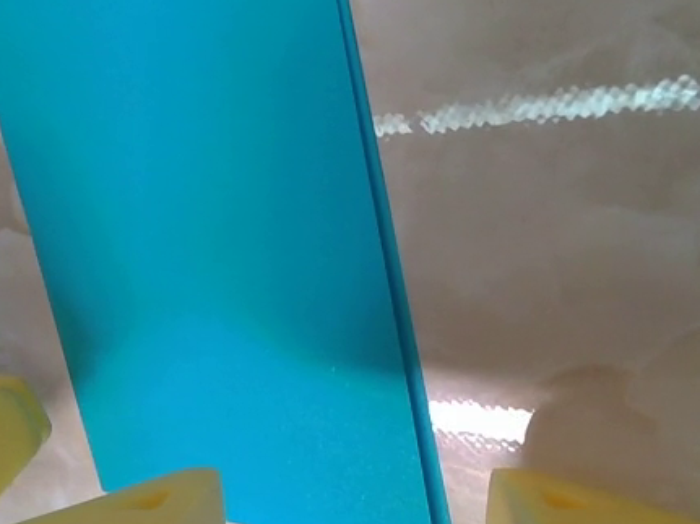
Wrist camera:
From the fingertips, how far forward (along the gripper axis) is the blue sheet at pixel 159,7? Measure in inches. about 2.0 in
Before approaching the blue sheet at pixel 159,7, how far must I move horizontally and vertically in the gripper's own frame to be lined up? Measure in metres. left by 0.034 m, up by 0.063 m
